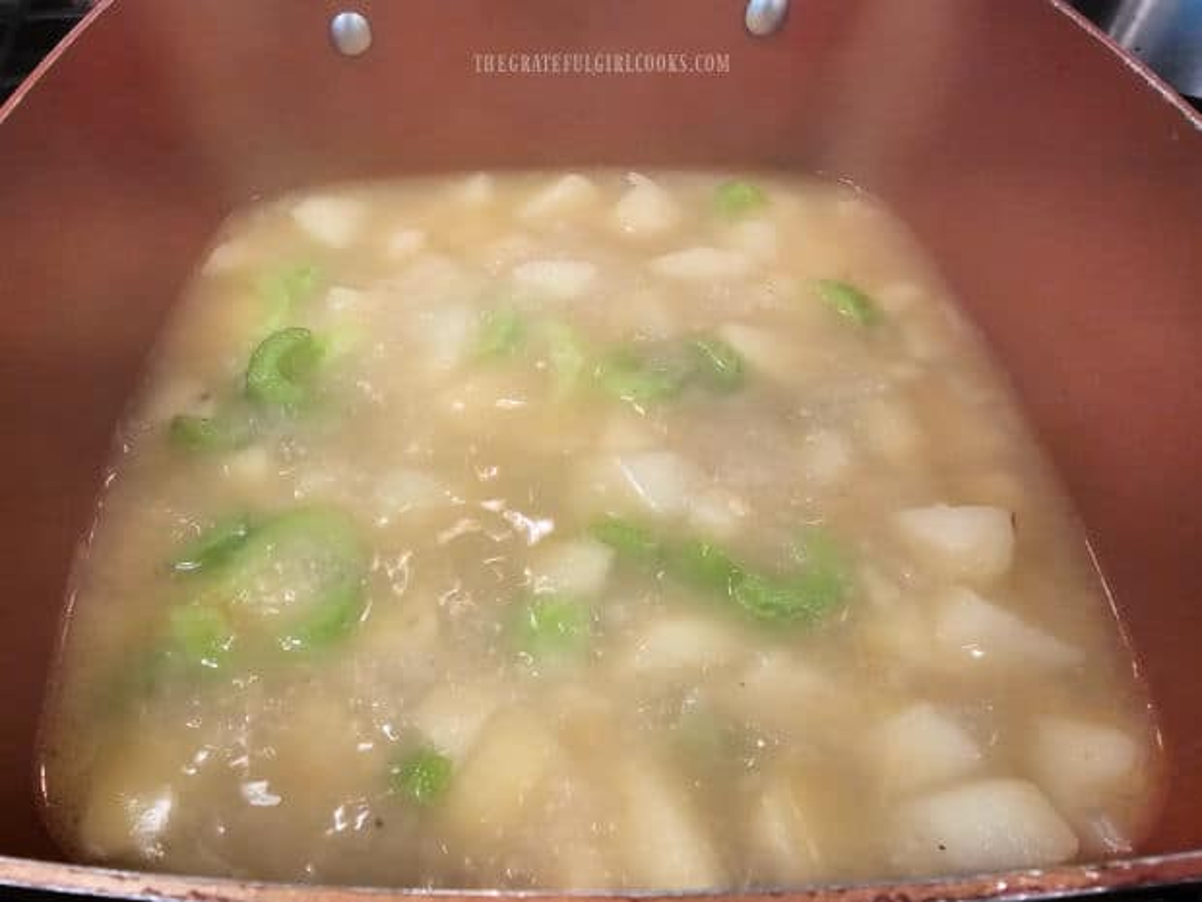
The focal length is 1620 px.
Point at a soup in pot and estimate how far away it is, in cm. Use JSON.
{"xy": [586, 559], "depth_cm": 34.3}
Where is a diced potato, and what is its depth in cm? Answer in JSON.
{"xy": [980, 829], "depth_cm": 30.3}
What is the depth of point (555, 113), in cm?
43.3
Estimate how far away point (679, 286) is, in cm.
41.0
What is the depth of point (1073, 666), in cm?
33.8
